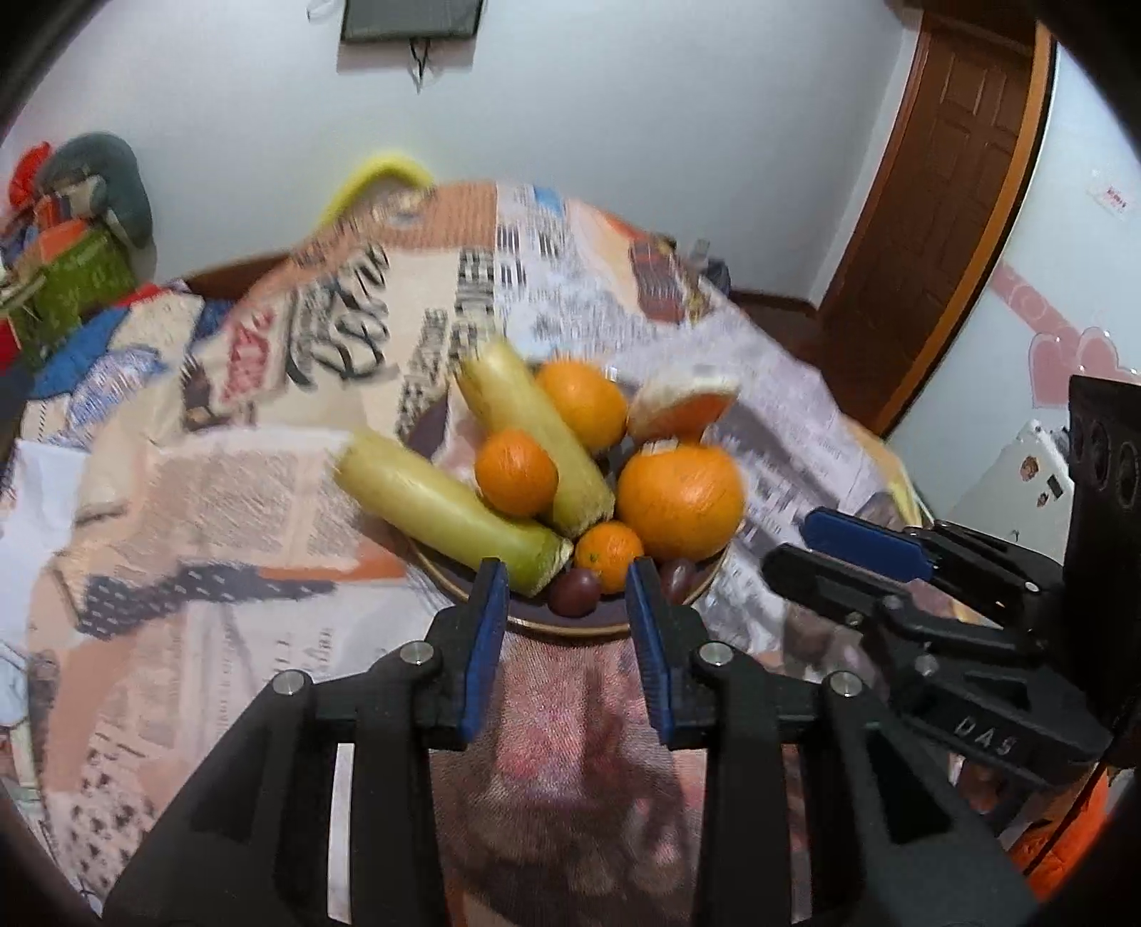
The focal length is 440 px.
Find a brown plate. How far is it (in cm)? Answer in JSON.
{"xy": [453, 577], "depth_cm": 19.1}
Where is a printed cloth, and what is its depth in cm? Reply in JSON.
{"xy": [215, 565], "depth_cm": 16.3}
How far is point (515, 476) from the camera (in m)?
0.177
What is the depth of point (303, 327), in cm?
33.7
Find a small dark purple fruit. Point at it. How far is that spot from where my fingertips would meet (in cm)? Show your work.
Where the fingertips would meet: at (571, 574), depth ≈ 13.1 cm
Small dark purple fruit: at (572, 597), depth ≈ 18.8 cm
Forward = object depth - fingertip depth = 18.8 - 13.1 = 5.7 cm
Right of the fingertips ≈ 0.0 cm
Down from the fingertips ≈ 2.6 cm
Distance = √(forward² + right² + down²) = √(5.7² + 0.0² + 2.6²) = 6.3 cm
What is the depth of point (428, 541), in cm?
18.6
